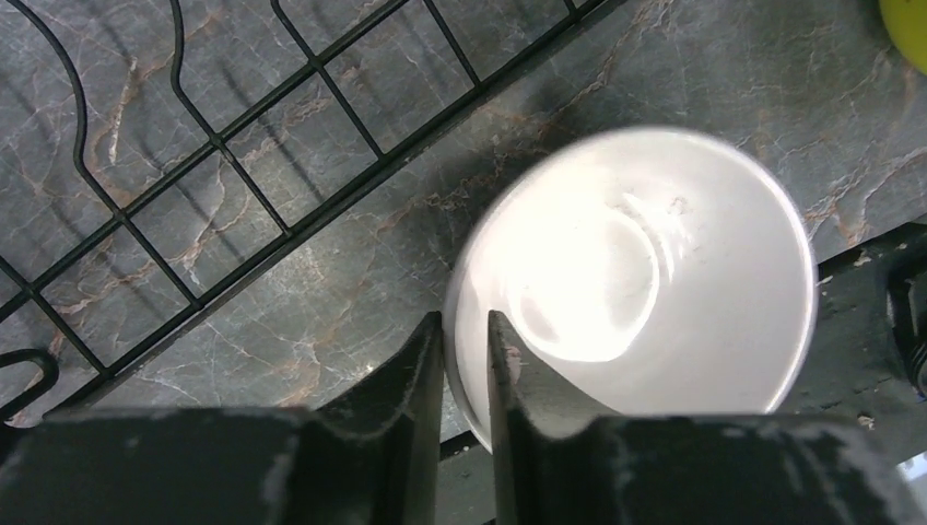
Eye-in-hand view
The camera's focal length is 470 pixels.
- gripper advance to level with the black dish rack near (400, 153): 2.1 in
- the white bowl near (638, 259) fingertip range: 2.6 in
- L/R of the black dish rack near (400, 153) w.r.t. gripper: left
